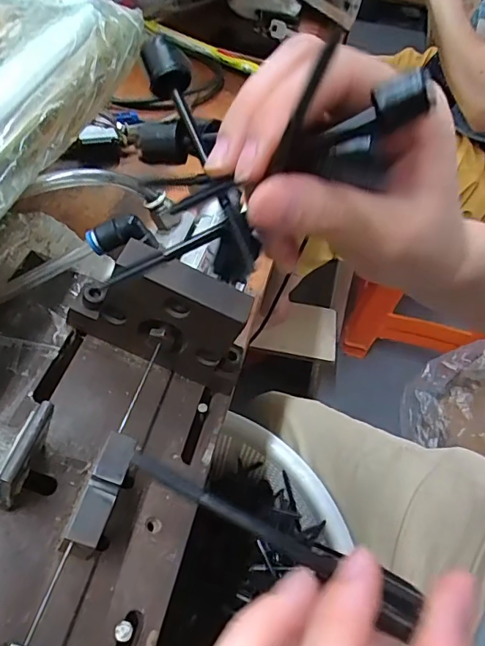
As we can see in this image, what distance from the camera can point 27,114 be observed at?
247 millimetres

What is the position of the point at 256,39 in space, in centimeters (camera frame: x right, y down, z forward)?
(2.2, -43.0, 73.6)

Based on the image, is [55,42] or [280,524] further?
[280,524]

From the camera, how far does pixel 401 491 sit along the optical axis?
0.43 metres

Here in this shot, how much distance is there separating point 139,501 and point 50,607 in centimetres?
5.8

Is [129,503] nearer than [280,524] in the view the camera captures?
Yes

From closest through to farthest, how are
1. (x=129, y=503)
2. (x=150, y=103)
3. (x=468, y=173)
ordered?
(x=129, y=503) < (x=150, y=103) < (x=468, y=173)

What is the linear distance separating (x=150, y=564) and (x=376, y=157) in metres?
0.20

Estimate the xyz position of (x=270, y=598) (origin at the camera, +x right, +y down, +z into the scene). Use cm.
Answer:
(0.7, 7.1, 12.6)

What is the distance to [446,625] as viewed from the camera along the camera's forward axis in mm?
120

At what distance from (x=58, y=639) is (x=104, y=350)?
14.1 cm

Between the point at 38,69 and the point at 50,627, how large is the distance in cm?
27.9

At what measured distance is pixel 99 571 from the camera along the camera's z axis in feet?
0.73

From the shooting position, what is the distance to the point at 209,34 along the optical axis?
2.240ft

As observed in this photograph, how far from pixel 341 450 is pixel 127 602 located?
1.008 ft

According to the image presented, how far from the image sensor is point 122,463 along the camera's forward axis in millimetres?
222

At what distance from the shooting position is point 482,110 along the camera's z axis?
681 millimetres

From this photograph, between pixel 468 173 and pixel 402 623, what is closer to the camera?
pixel 402 623

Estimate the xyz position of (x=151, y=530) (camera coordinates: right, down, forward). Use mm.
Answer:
(-46, 104, 243)

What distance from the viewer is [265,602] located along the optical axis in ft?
0.41

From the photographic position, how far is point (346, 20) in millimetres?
780

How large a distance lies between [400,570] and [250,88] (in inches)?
15.33

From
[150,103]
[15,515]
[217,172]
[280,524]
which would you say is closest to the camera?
[217,172]
